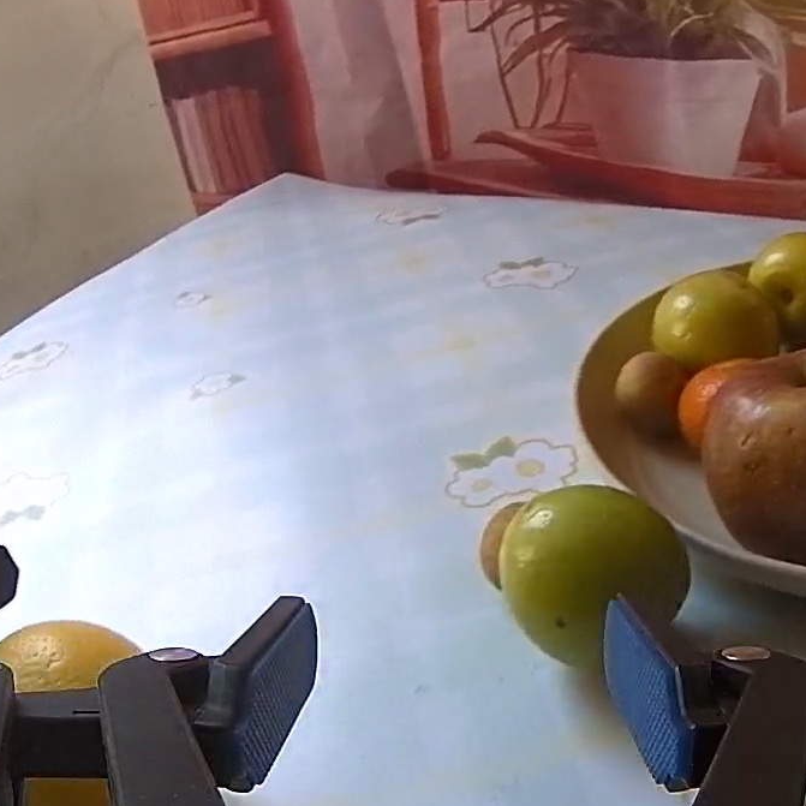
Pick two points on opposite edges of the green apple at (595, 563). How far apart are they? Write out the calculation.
Physical span ~ 4.3 cm
Opposite edges: (514, 618), (664, 517)
Apparent span = sqrt((664 - 514)**2 + (618 - 517)**2) = 181 px
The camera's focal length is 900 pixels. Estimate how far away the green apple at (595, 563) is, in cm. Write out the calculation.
Distance from the camera = focal length * physical span / apparent span = 900 * 4.3 / 181 = 21.4 cm
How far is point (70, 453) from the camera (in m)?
0.369
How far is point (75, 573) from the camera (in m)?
0.297
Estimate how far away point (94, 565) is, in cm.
30.0
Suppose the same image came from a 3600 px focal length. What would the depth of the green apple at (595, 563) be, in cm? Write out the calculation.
Distance from the camera = focal length * physical span / apparent span = 3600 * 4.3 / 181 = 85.5 cm
